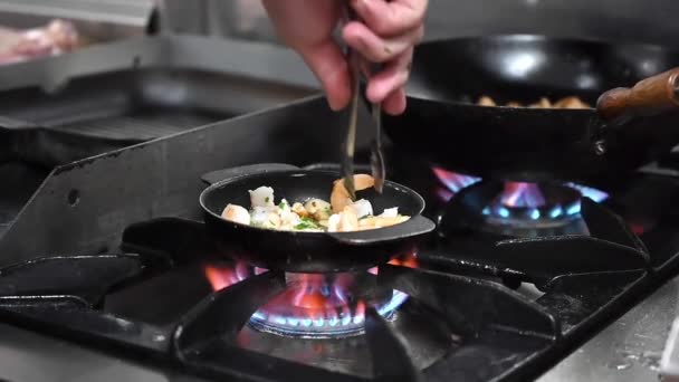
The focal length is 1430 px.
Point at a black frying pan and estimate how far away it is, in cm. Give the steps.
Position in the image: (307, 242)
Edges: (202, 207), (430, 231)
Size in the image = sqrt((430 - 202)^2 + (231 - 207)^2) = 229 px
Real size ≈ 16.5 cm
Distance = focal length * real size / size in the image = 1430 * 16.5 / 229 = 103.0 cm
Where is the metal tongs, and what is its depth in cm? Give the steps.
Position in the image: (354, 122)
Edges: (347, 3), (354, 198)
Size in the image = sqrt((354 - 347)^2 + (198 - 3)^2) = 195 px
Real size ≈ 14.5 cm
Distance = focal length * real size / size in the image = 1430 * 14.5 / 195 = 106.3 cm
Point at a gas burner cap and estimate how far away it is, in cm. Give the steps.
Position in the image: (324, 307)
Edges: (250, 317), (407, 296)
Size in the image = sqrt((407 - 250)^2 + (317 - 296)^2) = 158 px
Real size ≈ 11.6 cm
Distance = focal length * real size / size in the image = 1430 * 11.6 / 158 = 105.0 cm
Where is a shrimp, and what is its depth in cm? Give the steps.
Position in the image: (343, 194)
Edges: (331, 204), (370, 175)
Size in the image = sqrt((370 - 331)^2 + (204 - 175)^2) = 49 px
Real size ≈ 3.8 cm
Distance = focal length * real size / size in the image = 1430 * 3.8 / 49 = 110.9 cm
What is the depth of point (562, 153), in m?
1.188
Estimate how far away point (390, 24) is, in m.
1.003
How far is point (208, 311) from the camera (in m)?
1.006
